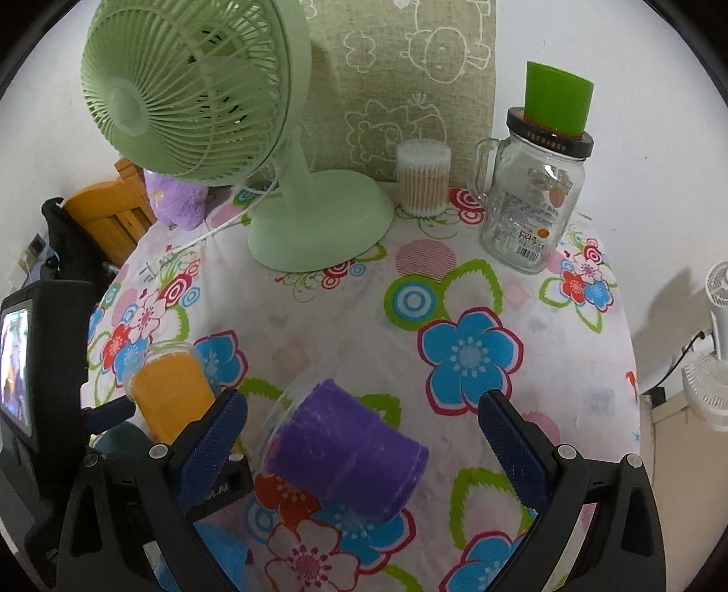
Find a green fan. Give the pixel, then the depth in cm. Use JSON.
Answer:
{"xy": [314, 219], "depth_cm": 28.1}

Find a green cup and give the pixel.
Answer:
[558, 98]

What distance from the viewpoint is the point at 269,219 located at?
0.972ft

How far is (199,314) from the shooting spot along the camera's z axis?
262 millimetres

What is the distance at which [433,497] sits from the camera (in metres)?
0.149

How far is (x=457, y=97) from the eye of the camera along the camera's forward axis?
228 millimetres

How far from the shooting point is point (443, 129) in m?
0.266

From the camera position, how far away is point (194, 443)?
0.070m

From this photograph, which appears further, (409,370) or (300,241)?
(300,241)

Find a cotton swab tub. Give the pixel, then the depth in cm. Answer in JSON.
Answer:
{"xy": [423, 182], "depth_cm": 25.6}

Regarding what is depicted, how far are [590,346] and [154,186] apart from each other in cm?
56.0

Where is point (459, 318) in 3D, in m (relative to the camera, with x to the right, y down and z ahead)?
(0.079, 0.006, 0.220)

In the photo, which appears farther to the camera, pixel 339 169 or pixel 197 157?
pixel 339 169

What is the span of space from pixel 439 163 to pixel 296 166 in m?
0.140

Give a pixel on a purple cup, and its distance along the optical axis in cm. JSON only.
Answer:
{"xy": [351, 456], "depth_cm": 12.2}

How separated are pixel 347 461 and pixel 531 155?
22.6 centimetres

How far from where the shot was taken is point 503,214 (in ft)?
0.669

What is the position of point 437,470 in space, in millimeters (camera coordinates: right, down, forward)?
(50, 105, 159)

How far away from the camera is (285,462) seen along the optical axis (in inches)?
4.59

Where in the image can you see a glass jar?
[528, 205]

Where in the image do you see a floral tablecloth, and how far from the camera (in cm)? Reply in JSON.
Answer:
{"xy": [455, 292], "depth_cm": 23.4}

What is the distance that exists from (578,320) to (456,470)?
0.171 m

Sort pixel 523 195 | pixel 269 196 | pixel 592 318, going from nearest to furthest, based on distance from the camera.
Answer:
pixel 523 195
pixel 592 318
pixel 269 196
